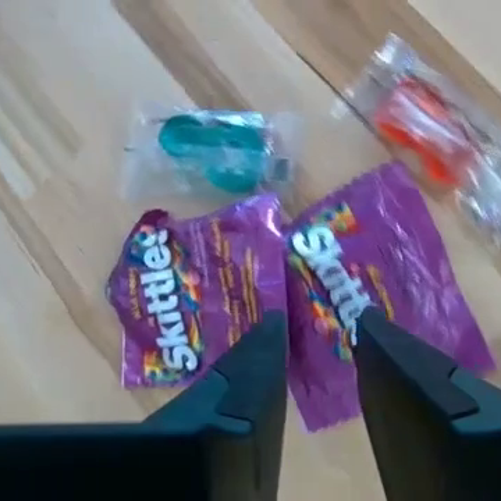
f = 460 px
Vertical direction in the photo, the teal candy to the magenta packet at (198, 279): down.
To avoid the magenta packet, the gripper should sidestep right.
Best lateral move for the gripper to line up with the teal candy: left.
